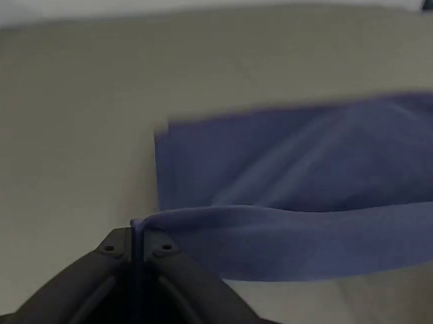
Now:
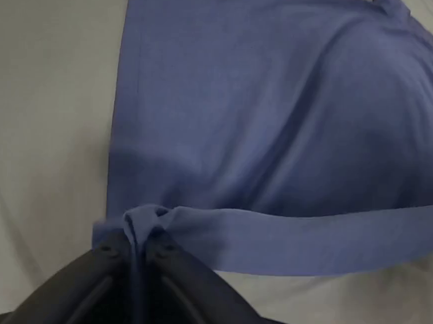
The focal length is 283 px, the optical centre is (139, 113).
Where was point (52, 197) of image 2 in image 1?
out of view
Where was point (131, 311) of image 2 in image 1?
on the gripper
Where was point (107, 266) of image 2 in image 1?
on the gripper
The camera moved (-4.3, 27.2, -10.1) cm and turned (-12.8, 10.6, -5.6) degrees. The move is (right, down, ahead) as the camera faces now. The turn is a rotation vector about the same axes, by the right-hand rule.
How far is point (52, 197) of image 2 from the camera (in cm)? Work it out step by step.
Same point in image 1: out of view, so can't triangulate
Depth ≈ 20.1 cm
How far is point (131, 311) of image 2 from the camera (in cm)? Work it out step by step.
Same point in image 1: it moves with the camera, so can't triangulate
Depth ≈ 8.7 cm
